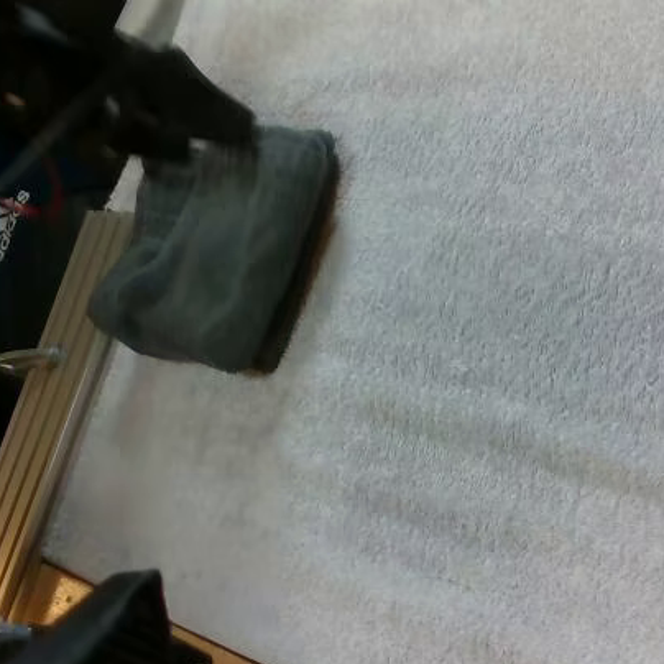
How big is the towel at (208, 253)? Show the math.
True size ≈ 14.1 cm
Opposite edges: (177, 358), (241, 149)
Size in the image = √((241 − 177)² + (358 − 149)²) = 219 px
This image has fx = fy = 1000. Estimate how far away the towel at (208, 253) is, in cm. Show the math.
Depth = focal length × true size / size in the image = 1000 × 14.1 / 219 = 64.4 cm
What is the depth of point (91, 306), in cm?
68.7
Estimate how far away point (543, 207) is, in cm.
52.4
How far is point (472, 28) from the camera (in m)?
0.591
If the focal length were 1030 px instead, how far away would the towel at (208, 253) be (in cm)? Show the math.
Depth = focal length × true size / size in the image = 1030 × 14.1 / 219 = 66.3 cm
